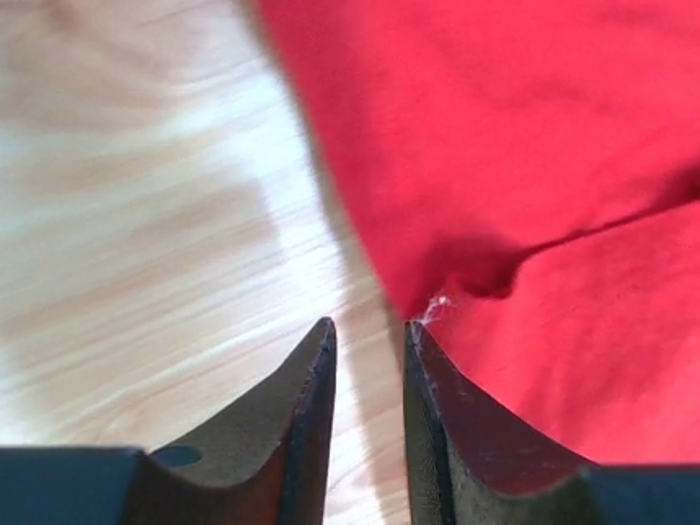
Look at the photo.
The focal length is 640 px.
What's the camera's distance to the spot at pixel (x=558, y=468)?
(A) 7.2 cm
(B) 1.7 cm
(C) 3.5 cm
A
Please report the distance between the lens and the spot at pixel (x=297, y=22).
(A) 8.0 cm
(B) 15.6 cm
B
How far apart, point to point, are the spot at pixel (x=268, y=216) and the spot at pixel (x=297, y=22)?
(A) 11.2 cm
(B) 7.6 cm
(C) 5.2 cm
C
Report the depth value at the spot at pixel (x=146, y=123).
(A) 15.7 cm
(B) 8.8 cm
A
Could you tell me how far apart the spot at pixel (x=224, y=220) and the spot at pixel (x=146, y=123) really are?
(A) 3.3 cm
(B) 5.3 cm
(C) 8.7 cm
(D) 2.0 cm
A
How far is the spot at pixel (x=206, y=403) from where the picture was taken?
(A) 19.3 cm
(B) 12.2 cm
A
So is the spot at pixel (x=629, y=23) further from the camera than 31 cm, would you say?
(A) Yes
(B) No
B
